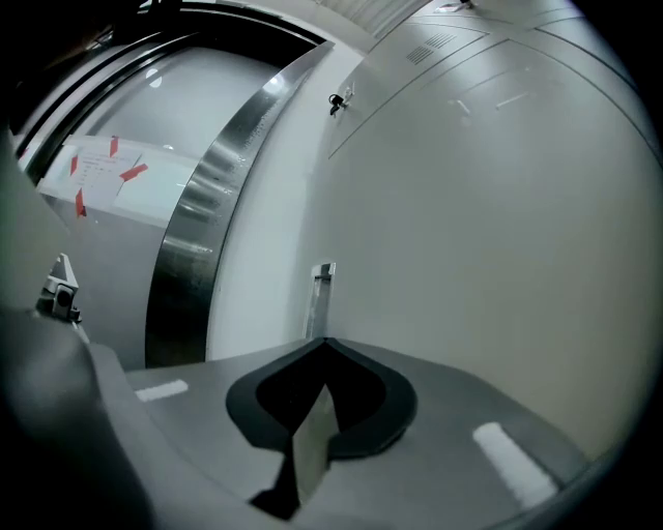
Operator: The handle located at (320, 300) is how far from the camera in cm? Number only.
Robot: 15
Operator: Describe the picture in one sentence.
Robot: A fisheye view past a grey gripper with a dark, pointed opening shows a pale panel with a small lock-like fitting, a curved-looking metal strip, and papers held by red tape on the left.
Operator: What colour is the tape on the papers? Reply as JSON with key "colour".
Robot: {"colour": "red"}
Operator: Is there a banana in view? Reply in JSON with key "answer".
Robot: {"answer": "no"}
